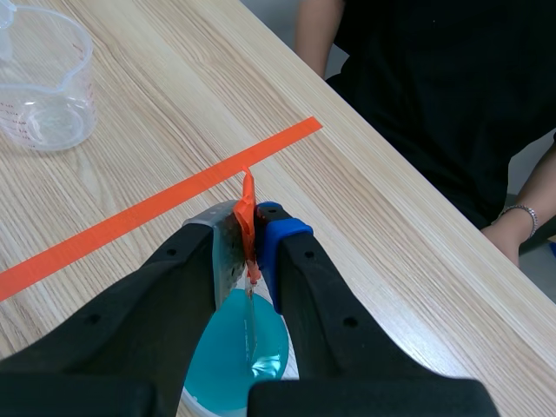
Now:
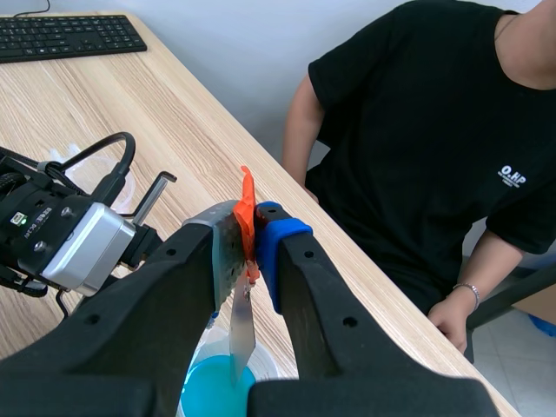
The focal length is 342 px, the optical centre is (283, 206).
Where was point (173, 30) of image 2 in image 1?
out of view
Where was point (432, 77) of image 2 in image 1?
out of view
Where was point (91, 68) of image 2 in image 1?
out of view
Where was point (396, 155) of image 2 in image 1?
[446, 44]
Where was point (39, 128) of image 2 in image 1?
out of view
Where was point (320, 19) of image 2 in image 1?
out of view
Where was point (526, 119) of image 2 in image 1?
out of view
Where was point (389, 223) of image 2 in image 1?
[432, 134]
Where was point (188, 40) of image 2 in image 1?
out of view
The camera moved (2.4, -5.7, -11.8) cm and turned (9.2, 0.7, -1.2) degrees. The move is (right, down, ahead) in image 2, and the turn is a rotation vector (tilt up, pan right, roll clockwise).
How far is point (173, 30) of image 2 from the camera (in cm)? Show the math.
Same point in image 1: out of view, so can't triangulate
Depth by eye ~ 80.7 cm
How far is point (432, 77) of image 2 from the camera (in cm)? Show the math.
Same point in image 1: out of view, so can't triangulate
Depth by eye ~ 59.5 cm
